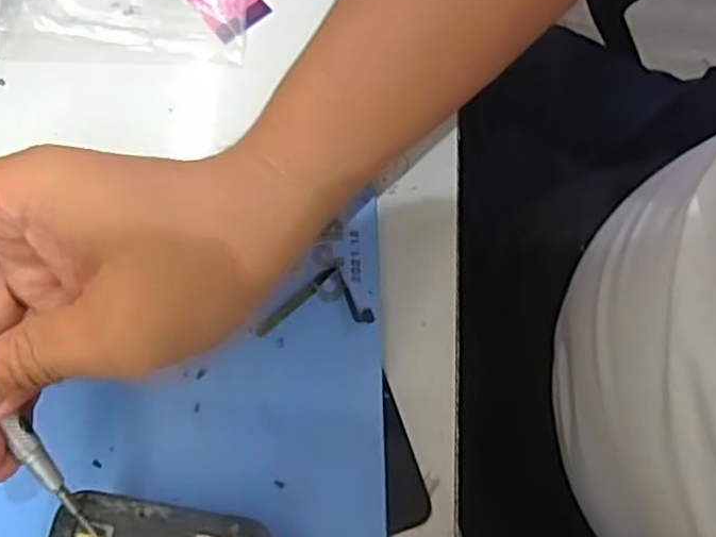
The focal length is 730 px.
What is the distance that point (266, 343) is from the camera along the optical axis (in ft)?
1.055

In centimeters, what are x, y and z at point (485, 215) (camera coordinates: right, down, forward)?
(8.7, -4.0, 51.6)

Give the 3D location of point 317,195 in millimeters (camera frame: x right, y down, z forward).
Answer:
(-15, -27, 258)

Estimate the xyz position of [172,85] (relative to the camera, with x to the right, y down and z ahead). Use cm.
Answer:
(-9.4, -9.3, 35.1)

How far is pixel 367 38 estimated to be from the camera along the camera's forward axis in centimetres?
28.0

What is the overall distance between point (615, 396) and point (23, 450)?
0.270 meters

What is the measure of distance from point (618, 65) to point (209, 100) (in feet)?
1.193

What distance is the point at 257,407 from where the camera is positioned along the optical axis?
31.8 cm

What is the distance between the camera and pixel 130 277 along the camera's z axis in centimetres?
21.9

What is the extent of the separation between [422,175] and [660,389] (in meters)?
0.143

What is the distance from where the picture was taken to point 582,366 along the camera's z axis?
40.8cm

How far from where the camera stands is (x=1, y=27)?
0.328 meters

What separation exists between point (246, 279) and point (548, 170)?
349 millimetres

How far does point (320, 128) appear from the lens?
0.855ft

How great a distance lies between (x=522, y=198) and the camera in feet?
1.696

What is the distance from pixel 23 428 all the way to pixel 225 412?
0.090m

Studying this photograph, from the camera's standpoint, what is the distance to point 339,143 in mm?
262
